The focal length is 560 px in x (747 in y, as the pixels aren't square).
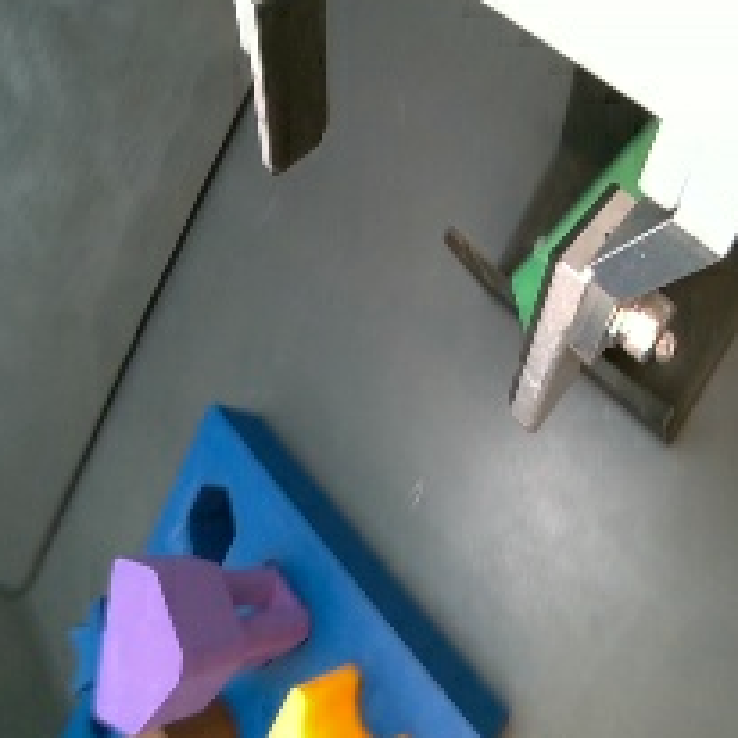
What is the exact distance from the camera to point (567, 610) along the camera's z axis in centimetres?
30.0

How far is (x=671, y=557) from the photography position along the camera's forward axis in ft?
0.919

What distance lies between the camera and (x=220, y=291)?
17.90 inches

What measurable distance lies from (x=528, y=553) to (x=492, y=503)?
2.9 centimetres

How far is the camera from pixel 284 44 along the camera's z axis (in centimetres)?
14.9

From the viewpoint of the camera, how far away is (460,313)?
1.156 feet

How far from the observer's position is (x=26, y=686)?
0.470 m

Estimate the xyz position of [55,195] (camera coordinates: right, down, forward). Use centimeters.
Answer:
(-25.4, -10.6, 44.9)

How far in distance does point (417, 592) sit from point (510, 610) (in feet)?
0.187

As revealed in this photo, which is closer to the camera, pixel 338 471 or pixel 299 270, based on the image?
pixel 338 471

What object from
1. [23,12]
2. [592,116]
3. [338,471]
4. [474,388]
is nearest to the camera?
[592,116]

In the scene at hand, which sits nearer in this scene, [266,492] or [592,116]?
[592,116]

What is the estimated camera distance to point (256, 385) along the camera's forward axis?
424 millimetres

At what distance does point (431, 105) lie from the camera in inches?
15.06

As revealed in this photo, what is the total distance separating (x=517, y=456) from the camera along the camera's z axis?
0.324m

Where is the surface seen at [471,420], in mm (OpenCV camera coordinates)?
(62, 24, 340)

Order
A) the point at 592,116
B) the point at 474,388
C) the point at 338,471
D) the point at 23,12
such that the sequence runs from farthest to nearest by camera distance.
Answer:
the point at 23,12 > the point at 338,471 > the point at 474,388 > the point at 592,116

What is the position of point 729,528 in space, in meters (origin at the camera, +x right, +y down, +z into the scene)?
(0.174, 0.058, 0.270)

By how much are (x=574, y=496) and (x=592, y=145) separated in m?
0.147

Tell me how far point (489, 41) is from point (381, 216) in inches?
4.37

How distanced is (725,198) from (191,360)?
0.426 metres

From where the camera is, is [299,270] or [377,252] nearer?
[377,252]

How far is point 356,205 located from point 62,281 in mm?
258
